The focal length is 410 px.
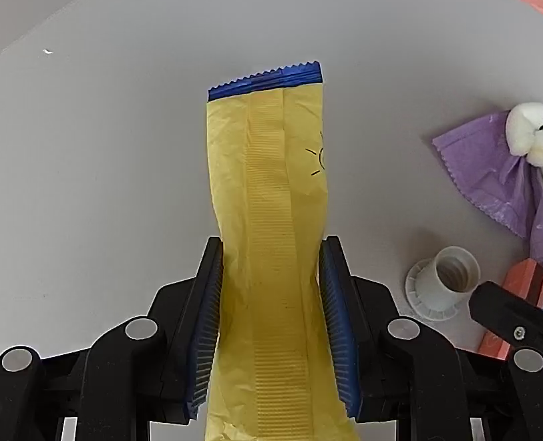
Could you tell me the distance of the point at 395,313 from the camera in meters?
0.09

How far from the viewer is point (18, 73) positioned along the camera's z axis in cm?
21.4

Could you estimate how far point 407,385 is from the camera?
0.07 m

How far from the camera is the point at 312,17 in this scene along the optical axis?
0.28 m

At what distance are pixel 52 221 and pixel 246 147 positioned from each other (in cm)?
11.0

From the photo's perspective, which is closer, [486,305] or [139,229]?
[486,305]

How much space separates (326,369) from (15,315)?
0.14 meters

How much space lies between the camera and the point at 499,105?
0.26 metres

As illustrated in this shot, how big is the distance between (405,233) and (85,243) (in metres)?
0.16

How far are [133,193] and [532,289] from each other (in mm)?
199

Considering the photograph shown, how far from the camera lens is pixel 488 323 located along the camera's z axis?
15.5 cm

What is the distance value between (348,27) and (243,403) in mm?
265

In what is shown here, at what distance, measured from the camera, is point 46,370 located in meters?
0.07

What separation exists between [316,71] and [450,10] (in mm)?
253

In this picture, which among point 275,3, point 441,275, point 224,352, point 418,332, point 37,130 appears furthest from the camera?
point 275,3

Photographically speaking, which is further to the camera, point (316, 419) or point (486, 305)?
point (486, 305)

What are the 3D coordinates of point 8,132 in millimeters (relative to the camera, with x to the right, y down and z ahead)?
(-149, -44, 195)

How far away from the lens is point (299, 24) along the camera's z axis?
26.8cm

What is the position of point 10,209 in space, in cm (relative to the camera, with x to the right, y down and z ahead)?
(-13.1, -0.1, 17.8)

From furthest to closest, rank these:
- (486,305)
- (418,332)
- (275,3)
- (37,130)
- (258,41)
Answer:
(275,3), (258,41), (37,130), (486,305), (418,332)

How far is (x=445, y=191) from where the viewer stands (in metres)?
0.22

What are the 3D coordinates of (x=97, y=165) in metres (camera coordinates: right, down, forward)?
(-0.089, -0.026, 0.196)

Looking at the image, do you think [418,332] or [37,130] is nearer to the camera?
[418,332]
